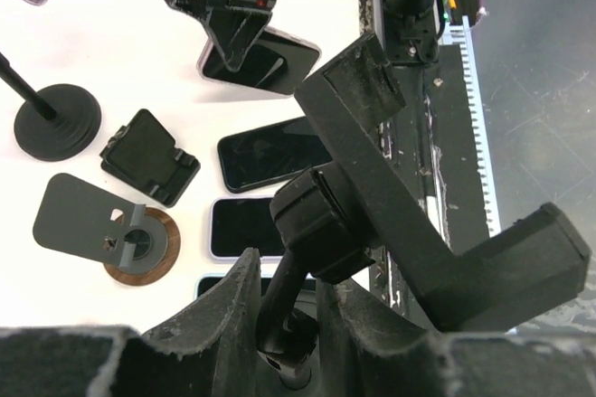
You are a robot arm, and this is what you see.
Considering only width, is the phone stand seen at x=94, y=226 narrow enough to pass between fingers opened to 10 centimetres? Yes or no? yes
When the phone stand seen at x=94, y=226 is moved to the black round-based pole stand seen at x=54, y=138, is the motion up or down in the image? up
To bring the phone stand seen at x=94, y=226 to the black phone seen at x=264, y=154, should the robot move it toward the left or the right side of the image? right
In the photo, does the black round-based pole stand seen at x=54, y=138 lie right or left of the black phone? left
